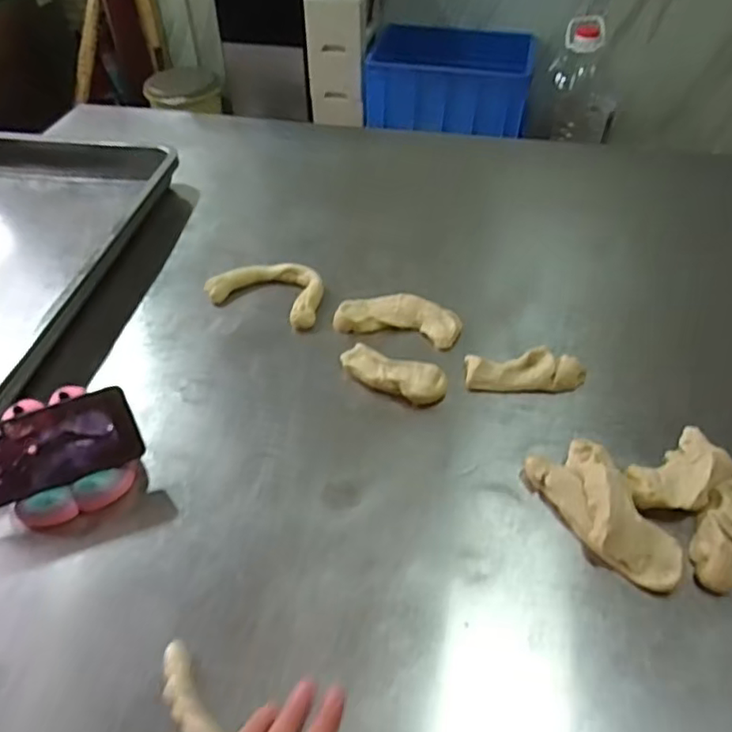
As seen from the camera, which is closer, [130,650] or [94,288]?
[130,650]

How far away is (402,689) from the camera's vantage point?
47.5cm

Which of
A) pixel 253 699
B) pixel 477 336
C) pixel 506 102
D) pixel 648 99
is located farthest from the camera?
pixel 648 99

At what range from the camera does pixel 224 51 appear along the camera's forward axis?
6.680 ft

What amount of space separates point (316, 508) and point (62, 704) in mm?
246

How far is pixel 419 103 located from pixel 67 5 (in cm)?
141.1

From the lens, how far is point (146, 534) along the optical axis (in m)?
0.571

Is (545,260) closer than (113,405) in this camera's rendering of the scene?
No

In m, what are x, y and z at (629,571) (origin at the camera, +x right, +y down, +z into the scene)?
(0.220, 0.171, 0.521)

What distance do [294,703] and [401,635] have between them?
0.326 feet

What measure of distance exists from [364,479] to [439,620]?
150 mm

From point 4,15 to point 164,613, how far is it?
2.305 meters

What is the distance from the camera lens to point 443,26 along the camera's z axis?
2.010 metres

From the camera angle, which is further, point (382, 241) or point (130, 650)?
point (382, 241)

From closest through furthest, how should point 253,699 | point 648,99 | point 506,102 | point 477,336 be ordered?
point 253,699 < point 477,336 < point 506,102 < point 648,99

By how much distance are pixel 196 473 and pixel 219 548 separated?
0.288ft

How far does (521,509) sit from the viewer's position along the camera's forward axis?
0.571 metres

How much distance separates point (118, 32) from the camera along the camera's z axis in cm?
214.2

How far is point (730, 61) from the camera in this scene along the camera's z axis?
6.063 feet

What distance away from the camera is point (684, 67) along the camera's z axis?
6.163 ft

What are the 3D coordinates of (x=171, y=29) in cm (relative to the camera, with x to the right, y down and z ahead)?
(-66.2, -114.4, 211.9)

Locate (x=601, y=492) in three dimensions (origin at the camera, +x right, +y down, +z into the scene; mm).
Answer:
(204, 110, 539)

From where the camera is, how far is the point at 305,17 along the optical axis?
5.950 feet
